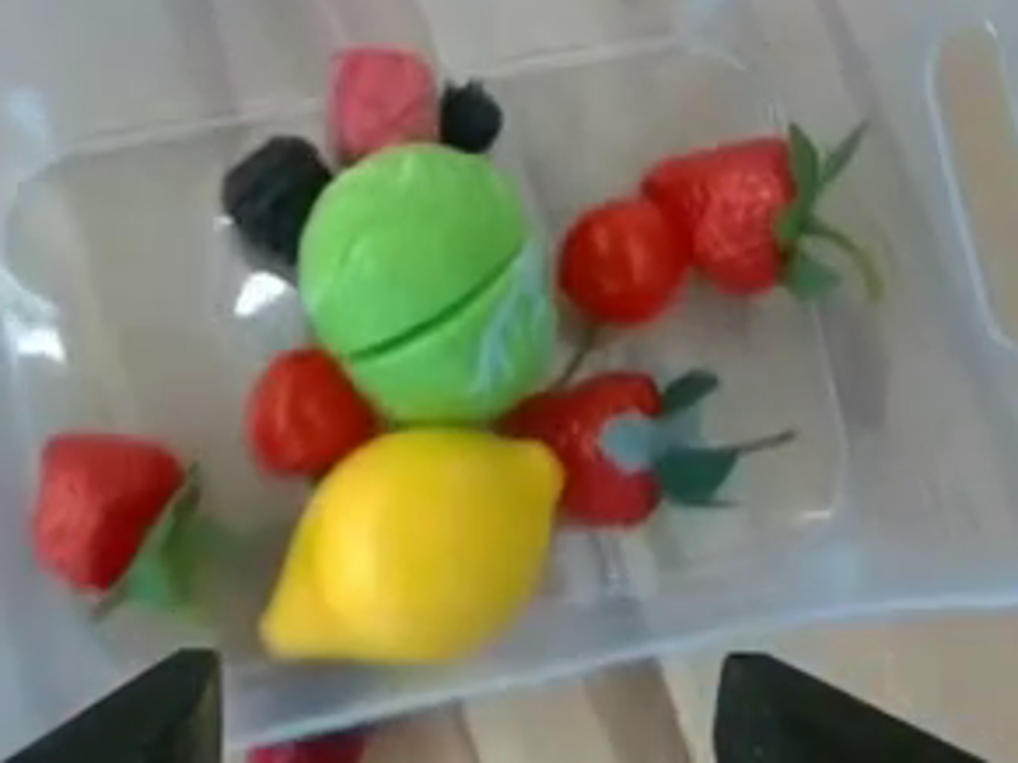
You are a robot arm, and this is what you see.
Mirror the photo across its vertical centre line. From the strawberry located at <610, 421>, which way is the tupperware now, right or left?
Right

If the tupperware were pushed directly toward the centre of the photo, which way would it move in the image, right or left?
Right

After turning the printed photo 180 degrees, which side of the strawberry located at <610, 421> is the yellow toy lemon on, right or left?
Right

